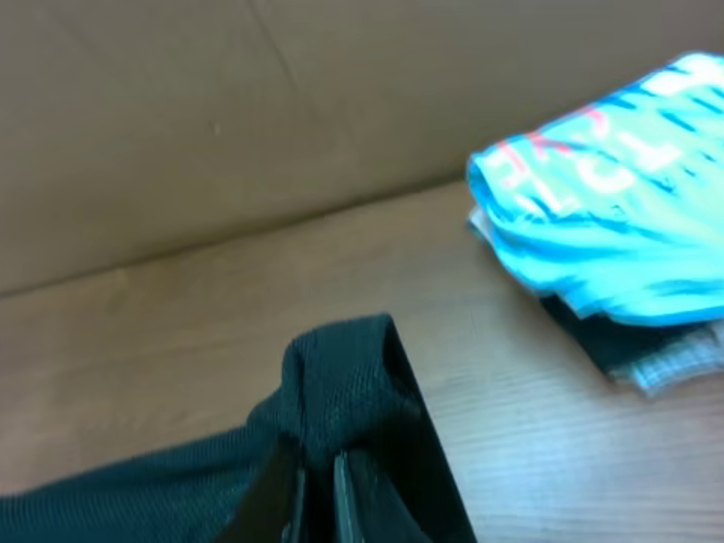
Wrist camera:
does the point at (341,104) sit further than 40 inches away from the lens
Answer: No.
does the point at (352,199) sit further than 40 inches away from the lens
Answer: No.
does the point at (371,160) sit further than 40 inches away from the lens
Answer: No.
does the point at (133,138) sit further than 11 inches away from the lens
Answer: Yes.
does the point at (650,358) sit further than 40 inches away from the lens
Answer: No.
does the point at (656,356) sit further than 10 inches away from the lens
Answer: Yes.
